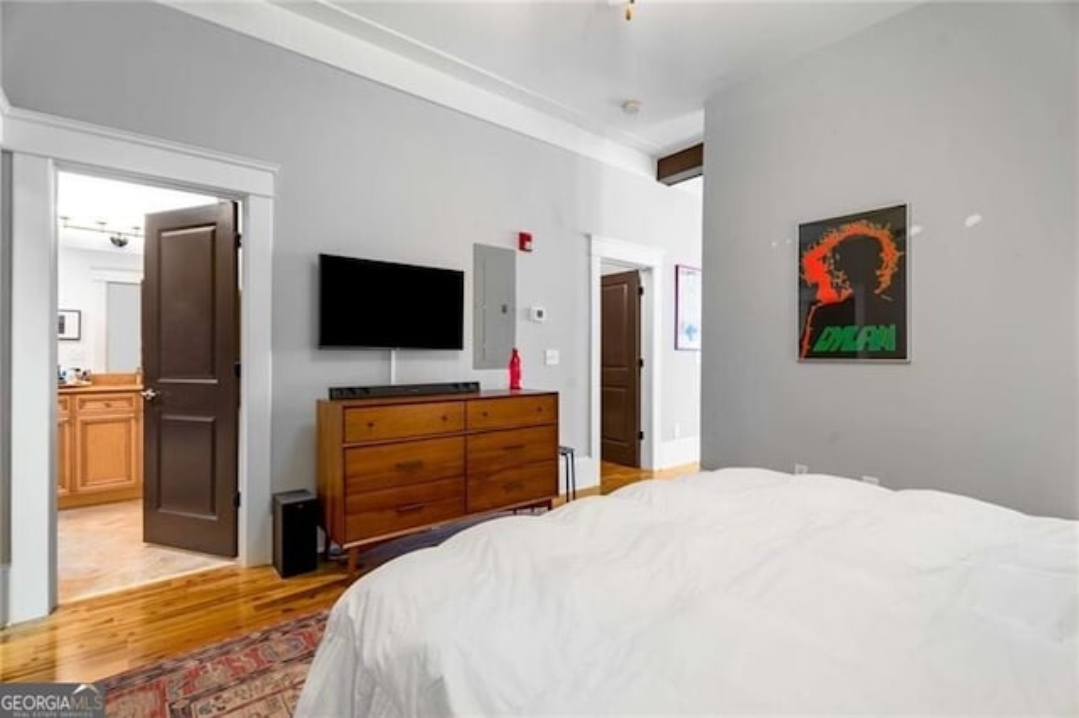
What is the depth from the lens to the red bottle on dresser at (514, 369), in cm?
371.8
